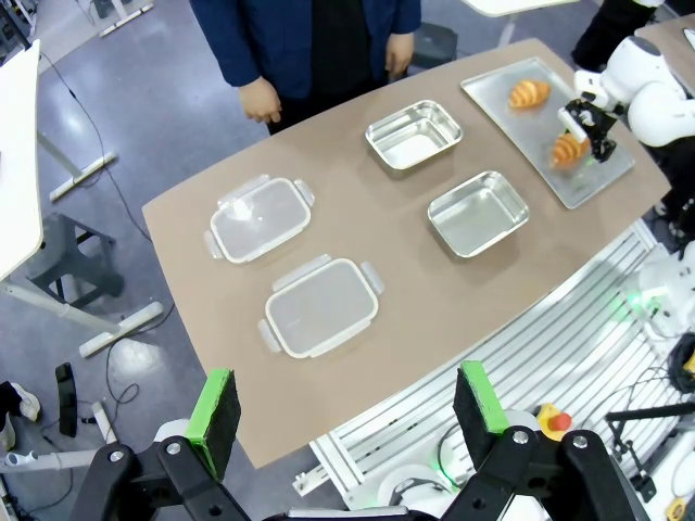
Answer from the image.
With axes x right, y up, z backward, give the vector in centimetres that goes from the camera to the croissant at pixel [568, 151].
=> (50.5, 26.3, -77.8)
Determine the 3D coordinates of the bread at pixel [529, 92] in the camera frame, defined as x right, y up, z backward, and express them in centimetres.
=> (44.3, 42.3, -82.6)
